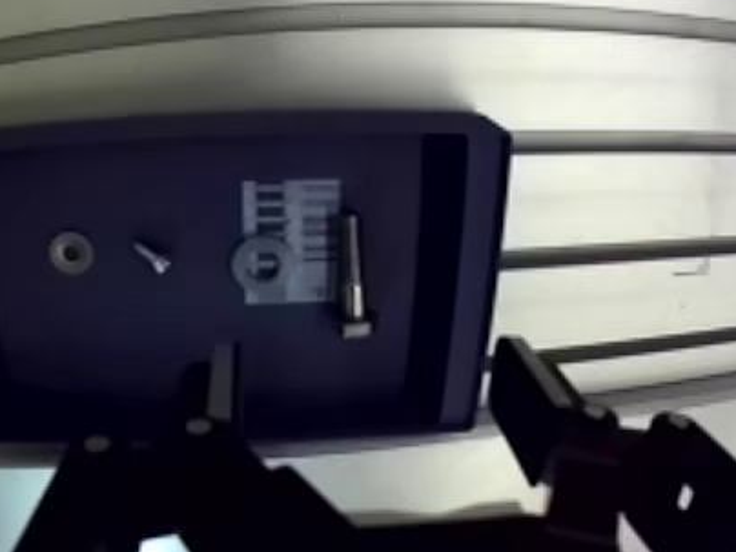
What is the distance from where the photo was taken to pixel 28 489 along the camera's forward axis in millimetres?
286

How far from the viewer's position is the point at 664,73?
0.267 meters

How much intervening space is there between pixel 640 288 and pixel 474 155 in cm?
12.2

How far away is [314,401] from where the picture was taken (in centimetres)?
29.5

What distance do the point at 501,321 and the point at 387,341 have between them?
5.3 centimetres

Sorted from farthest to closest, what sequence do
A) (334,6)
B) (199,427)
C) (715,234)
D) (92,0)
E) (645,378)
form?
(645,378) → (715,234) → (334,6) → (92,0) → (199,427)

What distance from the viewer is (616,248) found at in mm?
303

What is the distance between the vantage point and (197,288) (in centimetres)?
26.5

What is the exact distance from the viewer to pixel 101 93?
0.767ft

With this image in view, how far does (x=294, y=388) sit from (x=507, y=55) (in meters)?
0.160

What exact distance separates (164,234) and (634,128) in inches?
7.69

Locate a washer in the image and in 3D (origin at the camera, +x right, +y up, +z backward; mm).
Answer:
[255,265], at (-43, 4, -265)

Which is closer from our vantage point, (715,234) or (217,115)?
(217,115)

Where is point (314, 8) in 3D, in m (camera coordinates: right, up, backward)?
(-0.017, 0.097, -0.239)

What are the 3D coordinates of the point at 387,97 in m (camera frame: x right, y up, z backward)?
(0.008, 0.066, -0.253)

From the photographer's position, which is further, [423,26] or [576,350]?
[576,350]

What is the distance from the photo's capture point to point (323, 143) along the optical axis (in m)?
0.250

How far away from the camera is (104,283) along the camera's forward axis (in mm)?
258
